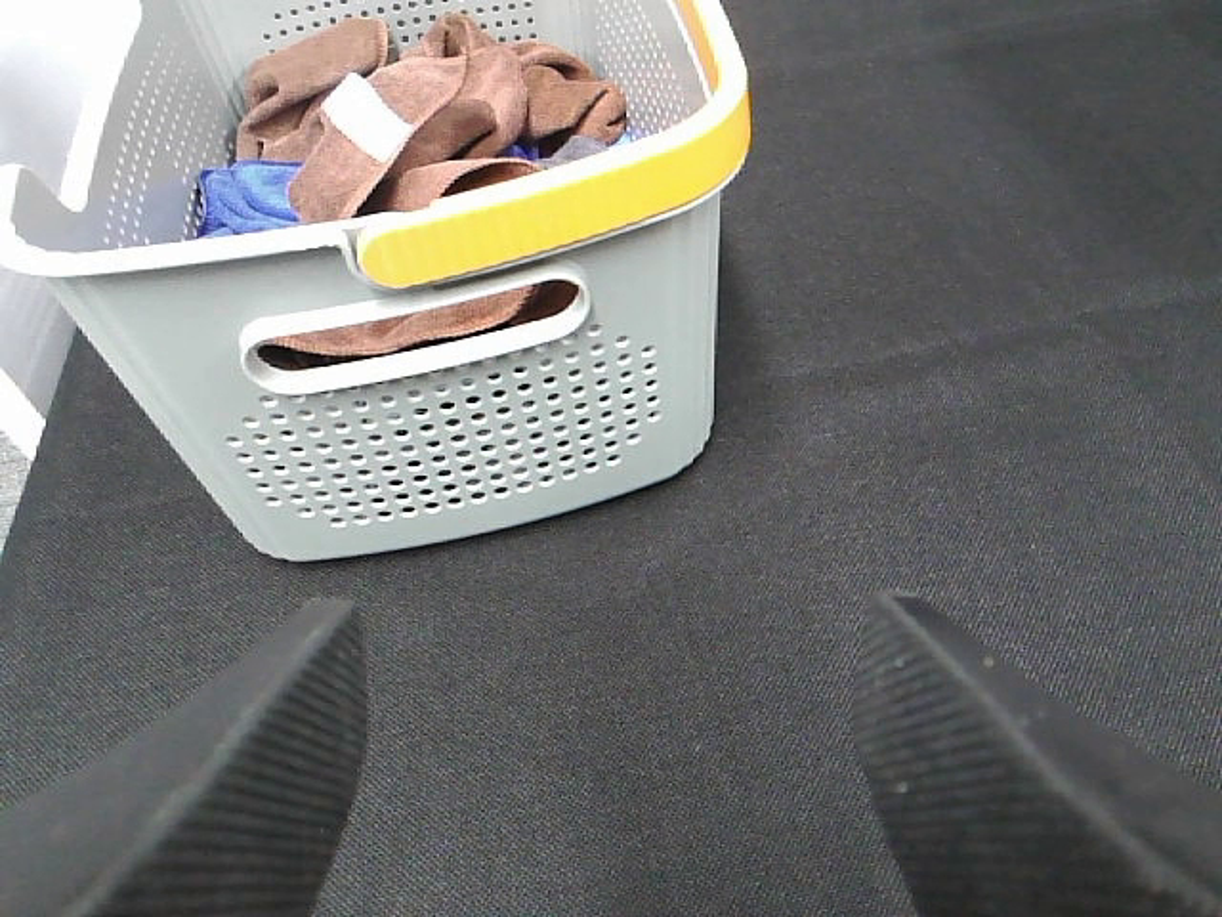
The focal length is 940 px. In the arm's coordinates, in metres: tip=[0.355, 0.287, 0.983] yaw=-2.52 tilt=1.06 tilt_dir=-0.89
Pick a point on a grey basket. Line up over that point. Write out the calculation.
Grey basket: at (480, 409)
Where the gripper would land: below the image
Error right in the image ~ -0.064 m
Error up in the image ~ 0.190 m
Image right, in the arm's axes = (cos(yaw), sin(yaw)) = (cos(-2.52), sin(-2.52)) = (-0.813, -0.582)
Image up, in the arm's axes = (-sin(yaw), cos(yaw)) = (0.582, -0.813)
Move = error right * image right + error up * image up = -0.064 * (-0.813, -0.582) + 0.190 * (0.582, -0.813) = (0.163, -0.117) m
New position = tip + move = (0.355, 0.287) + (0.163, -0.117) = (0.518, 0.170) m
Length of the move = sqrt(0.163**2 + (-0.117)**2) = 0.201 m
Already lined up (within 0.02 m)? 0.201 >= 0.02, so no
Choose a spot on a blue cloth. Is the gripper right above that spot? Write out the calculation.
Blue cloth: at (239, 197)
Where the gripper would land: below the image
Error right in the image ~ -0.207 m
Error up in the image ~ 0.352 m
Image right, in the arm's axes = (cos(yaw), sin(yaw)) = (cos(-2.52), sin(-2.52)) = (-0.813, -0.582)
Image up, in the arm's axes = (-sin(yaw), cos(yaw)) = (0.582, -0.813)
Move = error right * image right + error up * image up = -0.207 * (-0.813, -0.582) + 0.352 * (0.582, -0.813) = (0.373, -0.166) m
New position = tip + move = (0.355, 0.287) + (0.373, -0.166) = (0.728, 0.121) m
Length of the move = sqrt(0.373**2 + (-0.166)**2) = 0.408 m
Lined up (within 0.02 m)? 0.408 >= 0.02, so no
